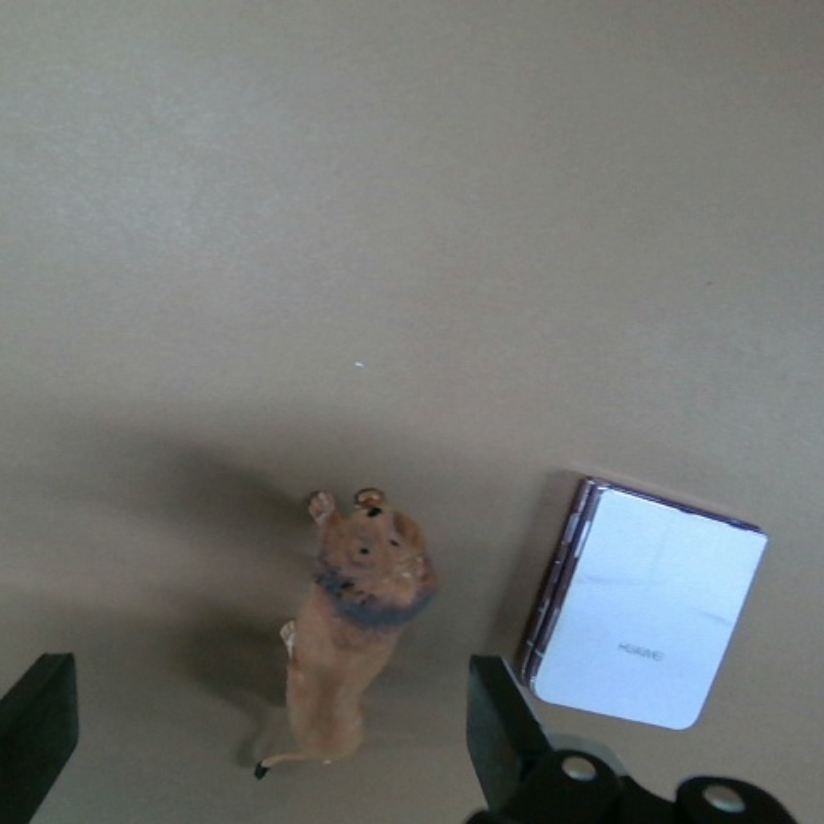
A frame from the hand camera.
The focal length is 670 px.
Gripper to the right of the lion at pixel 373,582?
No.
To withdraw sideways from the phone at pixel 651,574, should the gripper move to the left or to the right?
Left.
